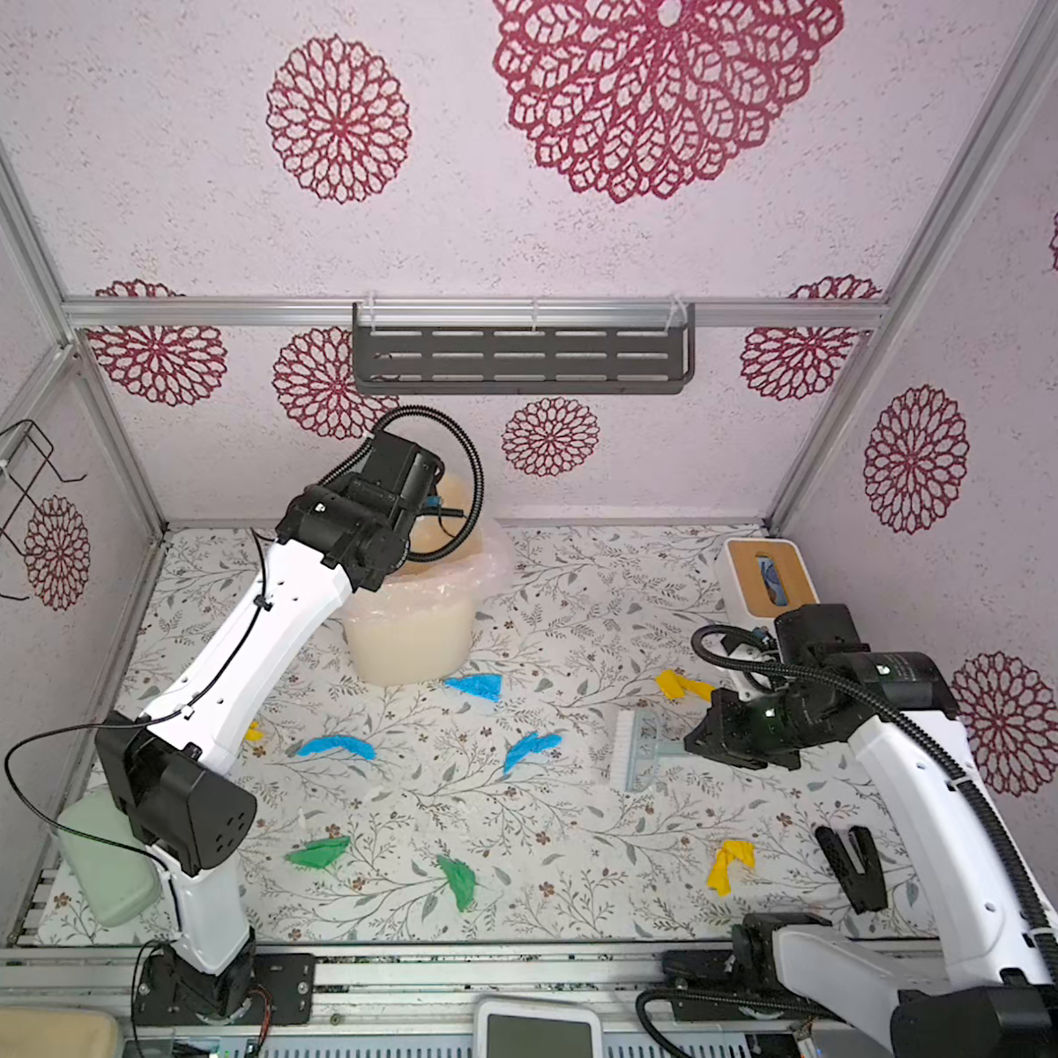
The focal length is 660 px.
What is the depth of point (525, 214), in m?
0.856
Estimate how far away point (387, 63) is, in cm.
73.7
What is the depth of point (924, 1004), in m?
0.428
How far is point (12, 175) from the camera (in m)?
0.811
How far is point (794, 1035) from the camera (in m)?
0.728
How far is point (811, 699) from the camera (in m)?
0.555
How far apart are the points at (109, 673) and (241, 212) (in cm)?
72.9
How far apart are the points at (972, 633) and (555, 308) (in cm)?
69.7
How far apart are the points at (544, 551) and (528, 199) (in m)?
0.570
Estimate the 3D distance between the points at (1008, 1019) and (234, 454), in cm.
114.4
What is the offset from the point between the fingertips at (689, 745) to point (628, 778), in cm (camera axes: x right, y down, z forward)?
-4.9, 6.1, 7.6
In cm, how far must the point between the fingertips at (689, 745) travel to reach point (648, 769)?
19.5
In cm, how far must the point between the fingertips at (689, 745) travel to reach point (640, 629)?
35.3
